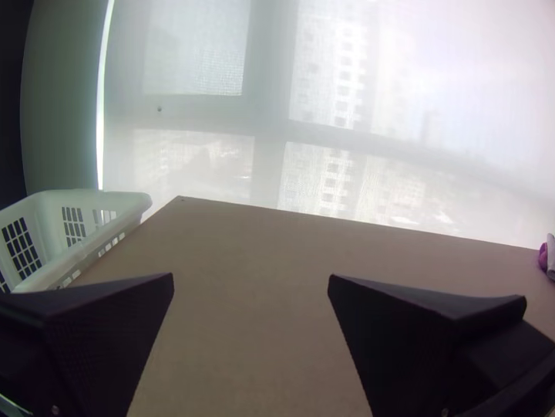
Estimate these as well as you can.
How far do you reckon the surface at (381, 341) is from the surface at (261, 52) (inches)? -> Approx. 26.5 inches.
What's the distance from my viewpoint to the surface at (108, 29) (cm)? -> Approx. 55.9 centimeters.
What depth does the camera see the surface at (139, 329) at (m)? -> Approx. 0.071 meters.
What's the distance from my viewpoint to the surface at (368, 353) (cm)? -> Approx. 7.5 centimeters.
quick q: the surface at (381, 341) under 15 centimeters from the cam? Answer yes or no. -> Yes.
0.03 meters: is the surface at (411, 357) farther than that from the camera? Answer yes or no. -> Yes.
